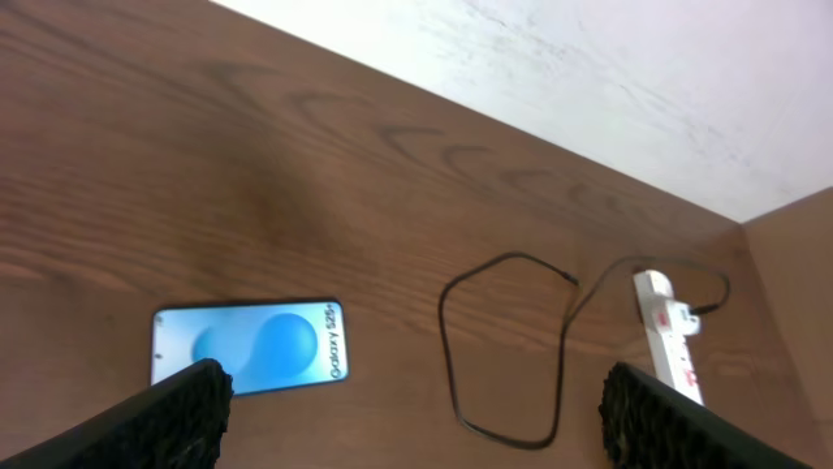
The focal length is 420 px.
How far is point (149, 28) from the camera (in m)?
0.43
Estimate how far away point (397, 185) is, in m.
0.51
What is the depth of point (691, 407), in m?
0.07
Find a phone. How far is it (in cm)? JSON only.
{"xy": [276, 343], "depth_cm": 37.1}
